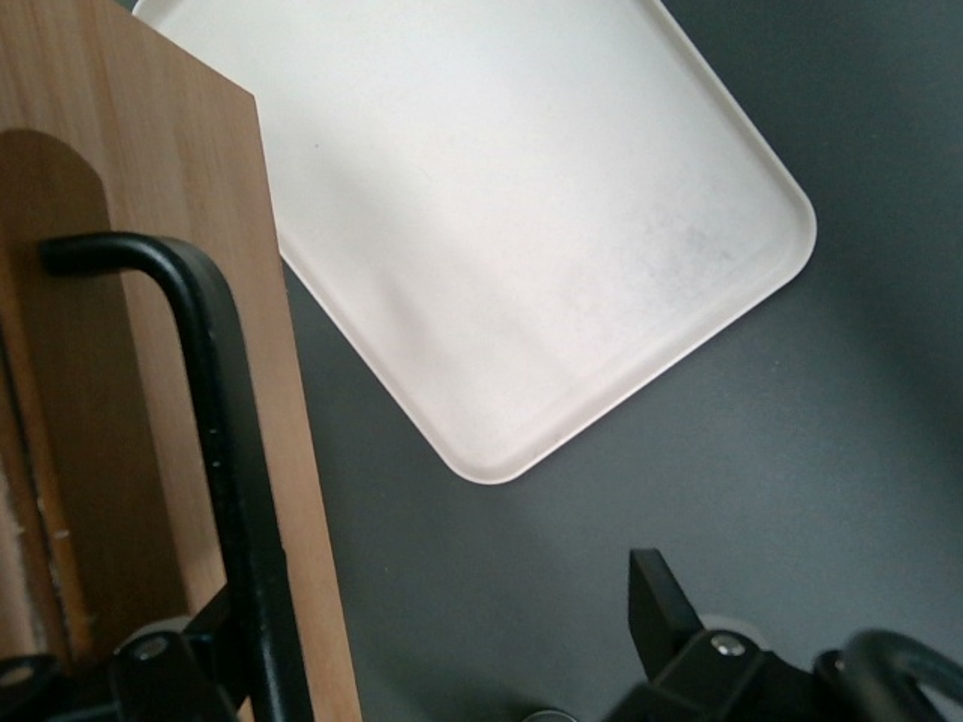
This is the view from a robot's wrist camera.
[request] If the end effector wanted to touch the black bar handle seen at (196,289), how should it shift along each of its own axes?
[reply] I'd say 4.6 centimetres to the left, 7.2 centimetres up and 3.7 centimetres back.
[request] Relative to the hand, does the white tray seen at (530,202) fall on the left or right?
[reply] Looks like right.
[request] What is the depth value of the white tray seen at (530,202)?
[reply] I'd say 35.7 centimetres.
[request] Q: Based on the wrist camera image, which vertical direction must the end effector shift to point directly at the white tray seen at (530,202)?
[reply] Move up in the image.
